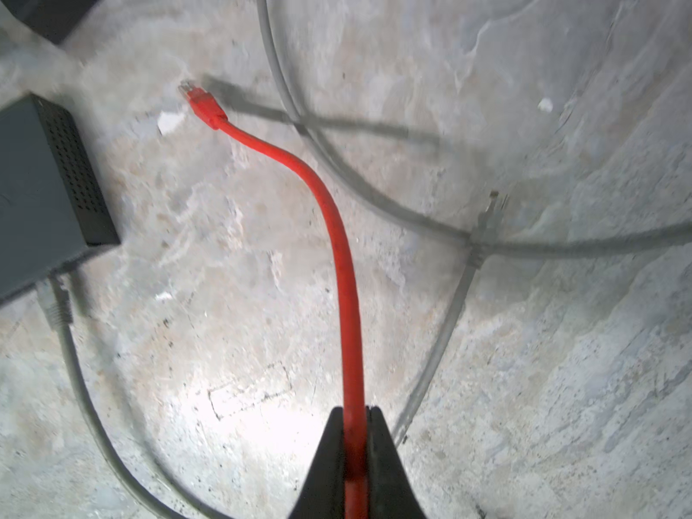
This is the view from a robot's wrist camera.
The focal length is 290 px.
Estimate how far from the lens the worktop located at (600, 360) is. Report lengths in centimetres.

Approximately 17.0 centimetres.

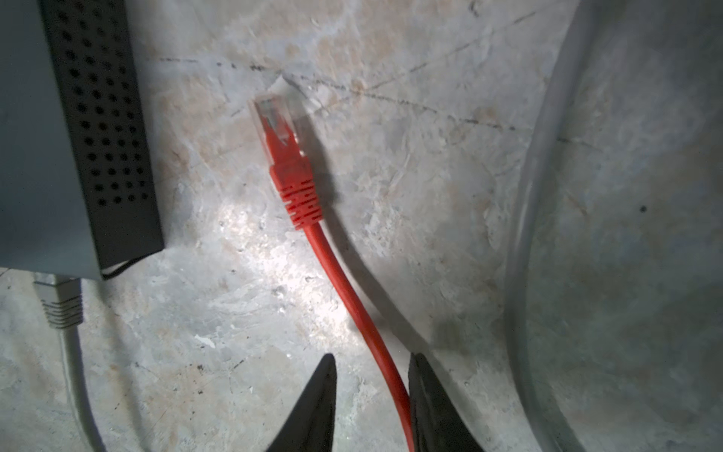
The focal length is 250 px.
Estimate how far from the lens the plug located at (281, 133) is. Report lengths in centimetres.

Approximately 9.1 centimetres.

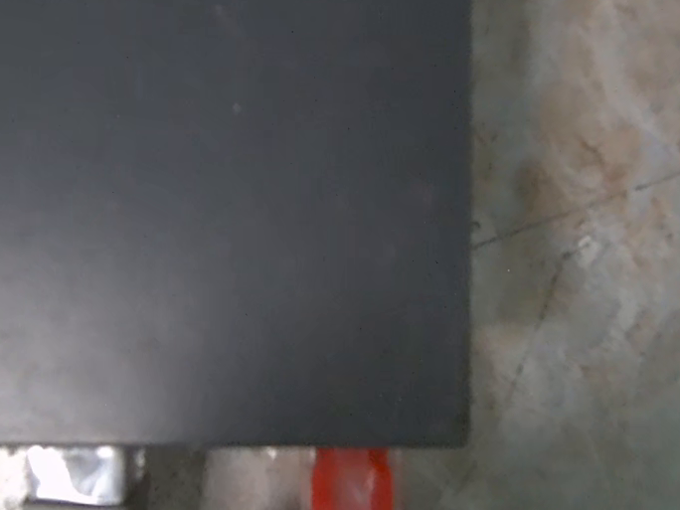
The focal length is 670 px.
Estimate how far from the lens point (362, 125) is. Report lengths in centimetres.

Approximately 6.8 centimetres.

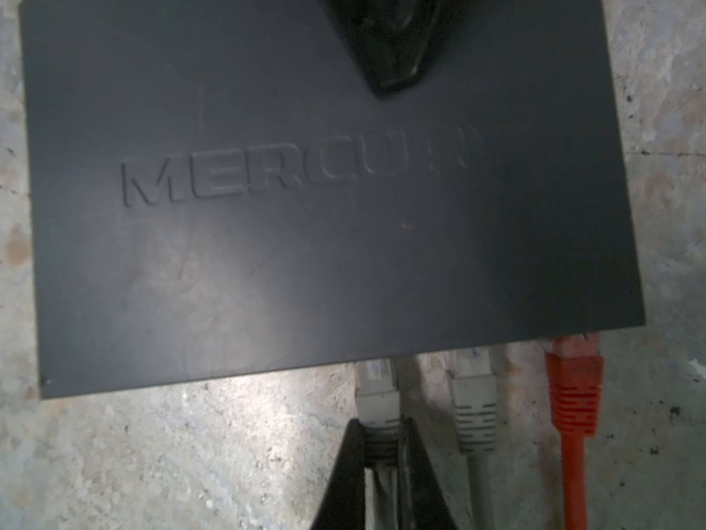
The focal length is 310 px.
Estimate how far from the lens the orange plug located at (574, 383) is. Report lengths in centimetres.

Approximately 8.6 centimetres.

